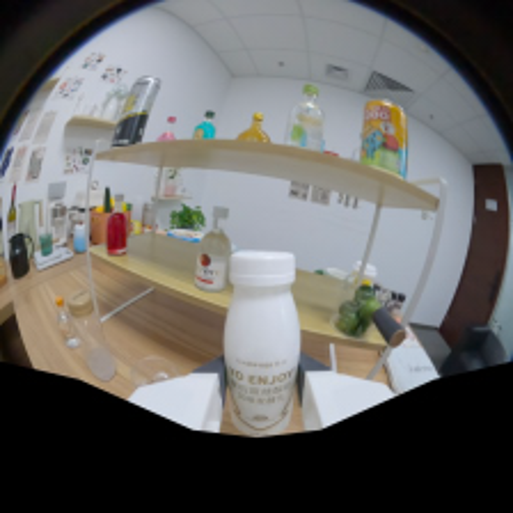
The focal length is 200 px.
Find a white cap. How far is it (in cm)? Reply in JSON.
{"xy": [246, 269], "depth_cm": 9.6}
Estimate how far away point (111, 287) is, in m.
0.43
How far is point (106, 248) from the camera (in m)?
0.26
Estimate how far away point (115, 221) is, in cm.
24.8
